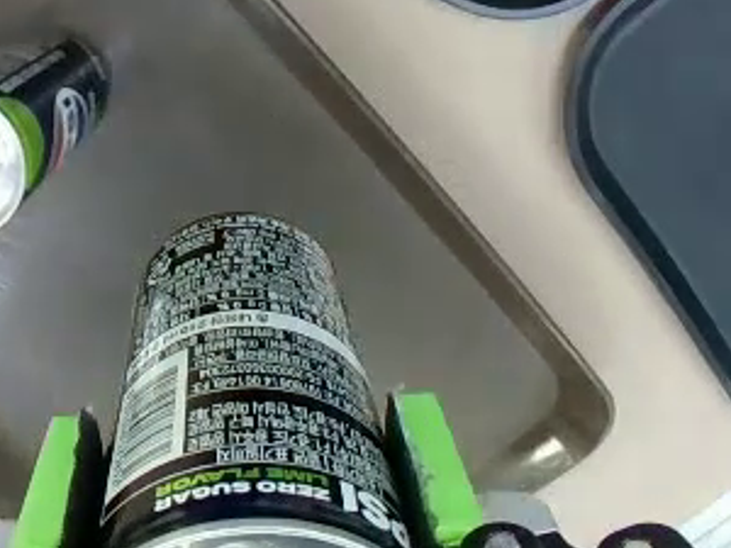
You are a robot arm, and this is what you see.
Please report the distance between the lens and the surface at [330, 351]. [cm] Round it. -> About 15 cm
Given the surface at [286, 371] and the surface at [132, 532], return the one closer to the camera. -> The surface at [132, 532]
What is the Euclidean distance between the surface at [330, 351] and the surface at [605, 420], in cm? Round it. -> About 30 cm
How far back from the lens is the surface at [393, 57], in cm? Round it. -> About 36 cm
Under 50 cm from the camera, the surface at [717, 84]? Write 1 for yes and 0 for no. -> 1
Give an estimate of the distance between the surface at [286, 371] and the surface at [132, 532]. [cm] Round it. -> About 4 cm
